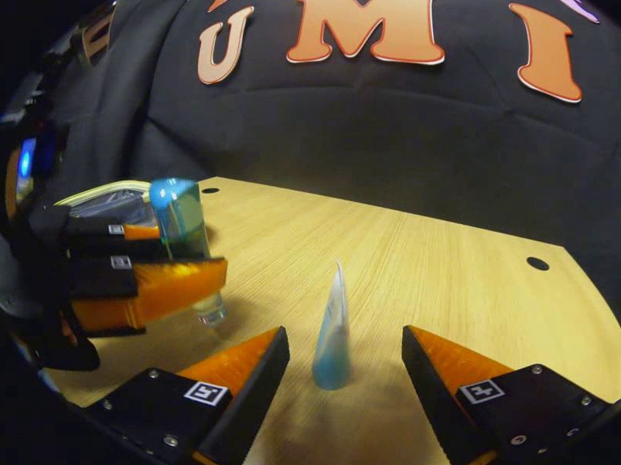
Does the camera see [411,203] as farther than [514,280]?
Yes

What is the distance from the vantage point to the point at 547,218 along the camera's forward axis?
0.37 m

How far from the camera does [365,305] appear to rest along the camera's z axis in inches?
11.55

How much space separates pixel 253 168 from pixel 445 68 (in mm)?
593

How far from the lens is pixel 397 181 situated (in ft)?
1.74

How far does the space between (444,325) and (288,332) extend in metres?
0.18

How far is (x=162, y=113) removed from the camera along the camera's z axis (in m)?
0.74

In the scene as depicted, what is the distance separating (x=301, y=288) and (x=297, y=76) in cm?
53.2

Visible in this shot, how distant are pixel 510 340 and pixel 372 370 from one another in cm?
18.4

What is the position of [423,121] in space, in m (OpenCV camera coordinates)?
(0.224, -0.258, 0.421)

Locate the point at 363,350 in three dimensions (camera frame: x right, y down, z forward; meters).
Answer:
(0.051, 0.140, 0.227)

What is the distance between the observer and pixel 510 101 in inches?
11.63

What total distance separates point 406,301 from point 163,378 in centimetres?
29.2

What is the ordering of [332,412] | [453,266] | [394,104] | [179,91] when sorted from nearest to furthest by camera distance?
[332,412], [453,266], [394,104], [179,91]

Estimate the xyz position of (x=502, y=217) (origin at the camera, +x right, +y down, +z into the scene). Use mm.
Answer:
(435, -37, 443)

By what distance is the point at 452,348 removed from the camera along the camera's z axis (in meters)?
0.10

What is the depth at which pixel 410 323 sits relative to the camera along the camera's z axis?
0.853 feet

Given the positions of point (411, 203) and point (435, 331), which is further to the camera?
point (411, 203)

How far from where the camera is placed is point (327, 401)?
0.561 feet

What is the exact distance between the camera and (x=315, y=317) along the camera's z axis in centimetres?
27.4

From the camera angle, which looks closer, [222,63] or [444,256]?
[444,256]

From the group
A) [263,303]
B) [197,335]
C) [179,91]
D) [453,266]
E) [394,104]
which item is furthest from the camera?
[179,91]

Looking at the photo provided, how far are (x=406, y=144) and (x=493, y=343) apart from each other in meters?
0.45
